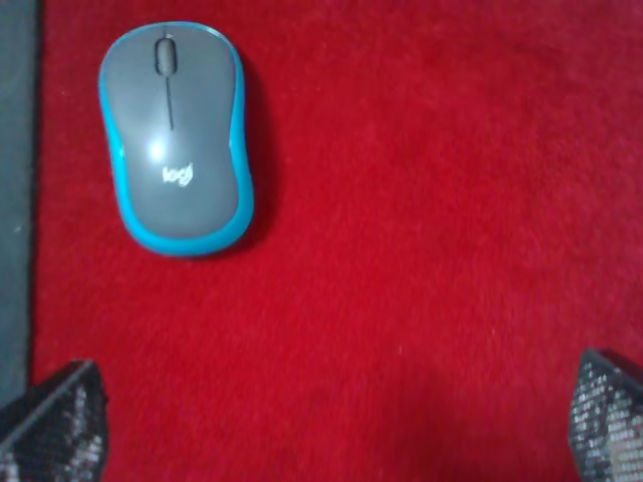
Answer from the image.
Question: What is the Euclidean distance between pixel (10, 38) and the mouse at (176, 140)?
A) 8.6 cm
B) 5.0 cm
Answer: A)

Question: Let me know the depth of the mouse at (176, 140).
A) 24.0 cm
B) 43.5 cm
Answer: A)

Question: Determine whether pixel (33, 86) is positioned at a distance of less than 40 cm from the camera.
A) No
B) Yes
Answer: B)

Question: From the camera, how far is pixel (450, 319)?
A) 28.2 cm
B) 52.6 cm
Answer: A)

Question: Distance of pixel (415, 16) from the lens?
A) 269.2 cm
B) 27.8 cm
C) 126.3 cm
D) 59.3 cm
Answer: B)

